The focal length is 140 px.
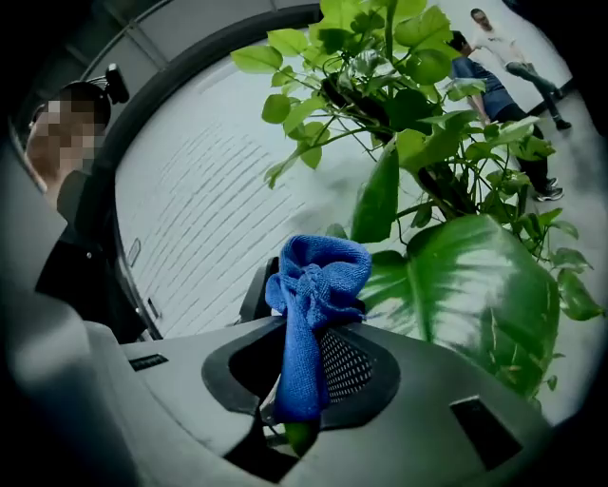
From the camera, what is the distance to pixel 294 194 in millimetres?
651

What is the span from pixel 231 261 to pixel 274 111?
64.8 centimetres

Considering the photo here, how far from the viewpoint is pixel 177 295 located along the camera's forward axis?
27.17 inches

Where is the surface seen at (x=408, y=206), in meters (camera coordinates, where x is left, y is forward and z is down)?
(-0.515, 0.608, -0.178)

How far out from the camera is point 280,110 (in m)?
0.353

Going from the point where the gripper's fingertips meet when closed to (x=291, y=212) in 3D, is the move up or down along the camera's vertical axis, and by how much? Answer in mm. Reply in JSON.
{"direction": "up", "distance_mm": 193}

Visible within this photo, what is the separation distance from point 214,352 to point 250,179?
0.767 meters

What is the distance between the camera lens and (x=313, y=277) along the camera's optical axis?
0.301ft

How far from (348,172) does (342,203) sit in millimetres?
158

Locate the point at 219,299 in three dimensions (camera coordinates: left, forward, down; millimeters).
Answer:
(447, 667, 297)

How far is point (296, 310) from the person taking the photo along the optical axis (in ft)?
0.286

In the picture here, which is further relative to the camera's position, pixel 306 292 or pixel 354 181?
pixel 354 181

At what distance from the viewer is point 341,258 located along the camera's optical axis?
0.101m

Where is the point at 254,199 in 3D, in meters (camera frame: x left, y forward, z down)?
(0.248, 0.668, -0.215)

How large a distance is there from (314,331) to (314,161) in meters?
0.577

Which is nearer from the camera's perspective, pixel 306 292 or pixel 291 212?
pixel 306 292

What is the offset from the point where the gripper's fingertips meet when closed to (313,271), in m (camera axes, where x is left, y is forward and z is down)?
(-0.013, -0.012, -0.034)

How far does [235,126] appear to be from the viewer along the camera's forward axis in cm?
69.9

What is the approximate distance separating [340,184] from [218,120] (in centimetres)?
95.2

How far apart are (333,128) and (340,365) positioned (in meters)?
0.886

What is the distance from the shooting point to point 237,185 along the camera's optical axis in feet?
2.226

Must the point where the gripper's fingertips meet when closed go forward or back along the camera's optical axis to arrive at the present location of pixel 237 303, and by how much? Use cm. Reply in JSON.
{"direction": "forward", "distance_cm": 55.2}

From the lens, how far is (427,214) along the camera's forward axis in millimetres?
215

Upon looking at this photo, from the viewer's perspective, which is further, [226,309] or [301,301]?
[226,309]

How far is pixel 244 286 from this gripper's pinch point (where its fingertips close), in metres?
0.644
